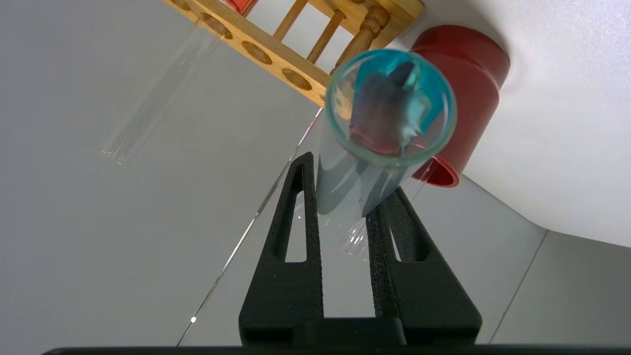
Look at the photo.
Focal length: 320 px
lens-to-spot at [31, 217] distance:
37 centimetres
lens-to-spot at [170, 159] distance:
39 centimetres
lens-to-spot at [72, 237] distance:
38 centimetres
